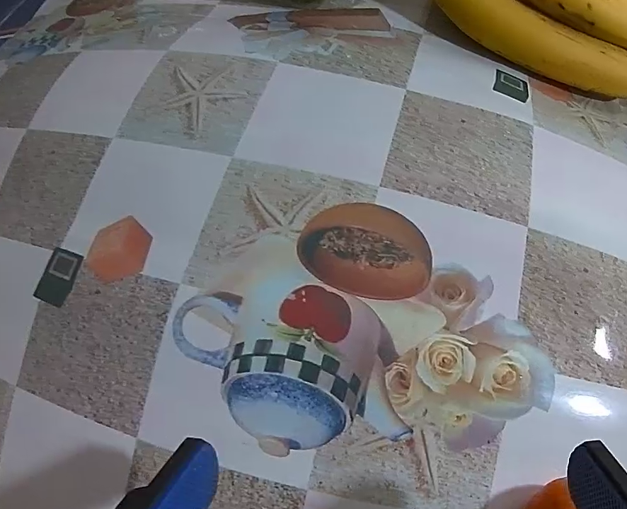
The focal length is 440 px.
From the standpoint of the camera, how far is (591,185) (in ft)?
0.603

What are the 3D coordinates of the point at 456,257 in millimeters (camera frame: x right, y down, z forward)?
(58, 1, 169)

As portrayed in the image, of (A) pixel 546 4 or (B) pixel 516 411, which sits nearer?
(B) pixel 516 411

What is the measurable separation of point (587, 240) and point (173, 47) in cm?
24.5

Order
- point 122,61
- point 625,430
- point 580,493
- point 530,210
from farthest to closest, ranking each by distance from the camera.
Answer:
1. point 122,61
2. point 530,210
3. point 625,430
4. point 580,493

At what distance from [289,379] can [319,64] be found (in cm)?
15.8

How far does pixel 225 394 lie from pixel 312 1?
0.772 ft

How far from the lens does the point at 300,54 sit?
0.719ft

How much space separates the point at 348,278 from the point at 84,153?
149mm

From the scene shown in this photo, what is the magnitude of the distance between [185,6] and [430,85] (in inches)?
6.82

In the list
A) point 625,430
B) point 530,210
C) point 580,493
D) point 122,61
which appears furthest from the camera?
point 122,61

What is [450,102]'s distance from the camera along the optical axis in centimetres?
20.4

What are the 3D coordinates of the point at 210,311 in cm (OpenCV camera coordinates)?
(-4.0, 2.1, 16.3)

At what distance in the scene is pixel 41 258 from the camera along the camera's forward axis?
17.5cm

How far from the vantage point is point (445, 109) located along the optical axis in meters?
0.201

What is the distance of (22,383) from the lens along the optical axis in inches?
6.01

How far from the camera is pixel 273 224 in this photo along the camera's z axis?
0.177 m

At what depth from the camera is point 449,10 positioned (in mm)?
217

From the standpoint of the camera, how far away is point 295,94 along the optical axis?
206mm

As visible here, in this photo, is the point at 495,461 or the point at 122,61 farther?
the point at 122,61

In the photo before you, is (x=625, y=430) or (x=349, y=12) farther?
(x=349, y=12)

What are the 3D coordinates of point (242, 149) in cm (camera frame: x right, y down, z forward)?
(-3.3, -4.8, 19.3)

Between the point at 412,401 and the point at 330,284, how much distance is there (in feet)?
0.176
